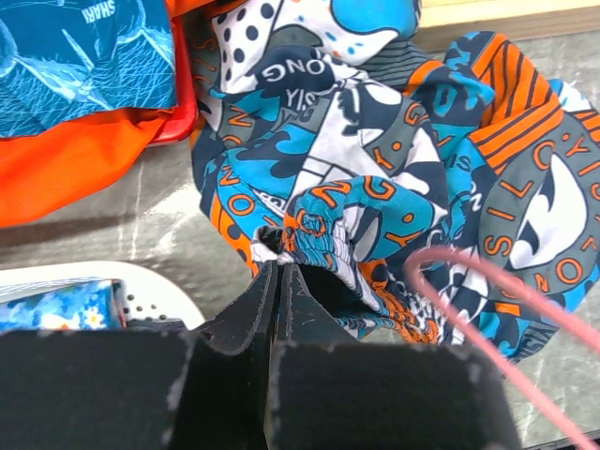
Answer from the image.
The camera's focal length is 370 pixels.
Does the camera see the surface at (573, 172) at a greater distance than the surface at (405, 262)? Format: JSON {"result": true}
Distance of the surface at (316, 171) relative to the surface at (340, 79)? In centimetres, please. Format: JSON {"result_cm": 6.8}
Depth reading at the surface at (340, 79)? In centimetres, please. Format: JSON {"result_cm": 25.2}
